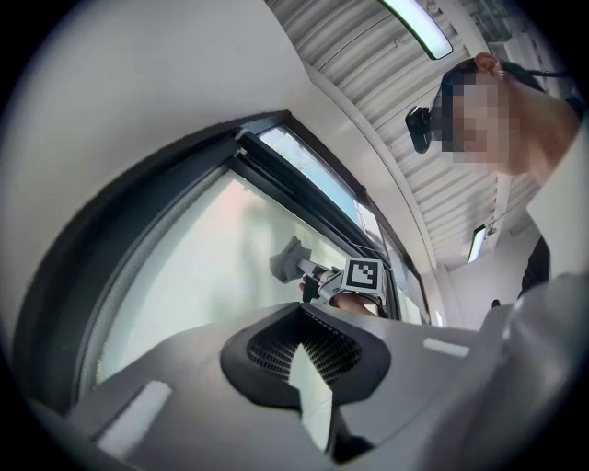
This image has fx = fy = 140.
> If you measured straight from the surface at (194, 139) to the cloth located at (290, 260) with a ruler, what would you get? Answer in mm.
Just about 337 mm.
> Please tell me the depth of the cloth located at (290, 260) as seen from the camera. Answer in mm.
About 322 mm from the camera.
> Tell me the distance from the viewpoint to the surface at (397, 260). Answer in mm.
1579 mm.
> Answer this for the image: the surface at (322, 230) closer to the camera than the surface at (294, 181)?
No.
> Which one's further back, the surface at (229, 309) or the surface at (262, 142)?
The surface at (262, 142) is deeper.
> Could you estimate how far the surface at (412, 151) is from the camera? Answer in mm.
About 1087 mm from the camera.
